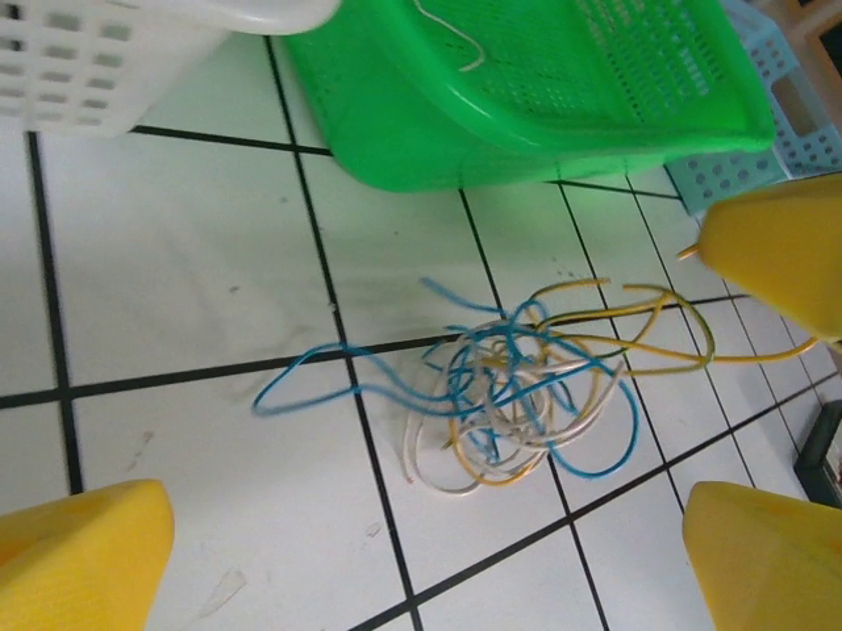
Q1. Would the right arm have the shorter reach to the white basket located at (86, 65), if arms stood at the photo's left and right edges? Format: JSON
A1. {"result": "no"}

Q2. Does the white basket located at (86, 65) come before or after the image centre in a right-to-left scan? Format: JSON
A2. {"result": "after"}

